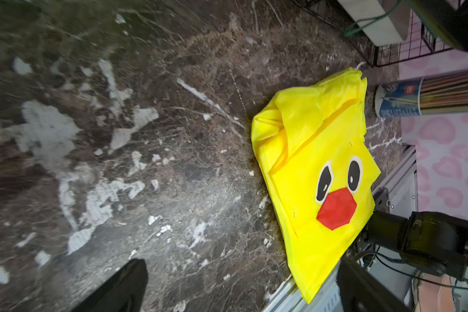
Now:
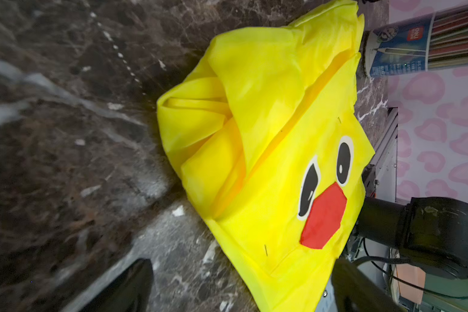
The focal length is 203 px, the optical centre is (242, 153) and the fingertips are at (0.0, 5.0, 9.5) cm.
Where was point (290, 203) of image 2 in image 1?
[311, 186]
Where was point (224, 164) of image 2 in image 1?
[278, 150]
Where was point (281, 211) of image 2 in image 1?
[305, 190]
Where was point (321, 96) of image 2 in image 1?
[332, 124]
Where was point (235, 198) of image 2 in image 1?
[281, 169]
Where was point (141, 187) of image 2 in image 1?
[239, 155]
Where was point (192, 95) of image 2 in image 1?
[266, 117]
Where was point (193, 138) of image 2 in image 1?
[264, 136]
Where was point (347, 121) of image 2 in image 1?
[357, 146]
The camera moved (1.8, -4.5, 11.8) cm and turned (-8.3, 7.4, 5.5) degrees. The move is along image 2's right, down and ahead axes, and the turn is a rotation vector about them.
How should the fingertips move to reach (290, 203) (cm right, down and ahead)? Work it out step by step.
In image 1: (311, 186)
Lens distortion: small
Corrected for the turn = (311, 186) rotated by (8.3, -7.4, -5.5) degrees = (284, 150)
Shift in y = 150 - 203 = -53 px
Pixels from centre = 150 - 153 = -3 px
Depth = (focal length · move down - pixels from centre · move ahead) / shift = (203 · (-4.5) - (-3) · 11.8) / (-53) = (-913.5 - (-35.4)) / (-53) = -878.1 / (-53) = 16.6 cm
Right of the camera ≈ 3.9 cm
Down from the camera ≈ 3.8 cm
Offset = (right, down, depth) - fingertips = (3.9, 3.8, 16.6) - (0.0, 5.0, 9.5) = (3.9, -1.2, 7.1) cm
Between the fingers? no
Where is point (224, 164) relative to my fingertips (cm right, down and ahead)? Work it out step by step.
In image 1: (278, 150)
Lens distortion: small
Corrected for the turn = (278, 150) rotated by (8.3, -7.4, -5.5) degrees = (250, 118)
Shift in y = 118 - 164 = -46 px
Pixels from centre = 118 - 153 = -35 px
Depth = (focal length · move down - pixels from centre · move ahead) / shift = (203 · (-4.5) - (-35) · 11.8) / (-46) = (-913.5 - (-413)) / (-46) = -500.5 / (-46) = 10.9 cm
Right of the camera = (x - centre x) · depth / focal length = (224 - 242) · 10.9 / 203 = -1.0 cm
Down from the camera = (y - centre y) · depth / focal length = (164 - 153) · 10.9 / 203 = 0.6 cm
Offset = (right, down, depth) - fingertips = (-1.0, 0.6, 10.9) - (0.0, 5.0, 9.5) = (-1.0, -4.4, 1.4) cm
Between the fingers? no
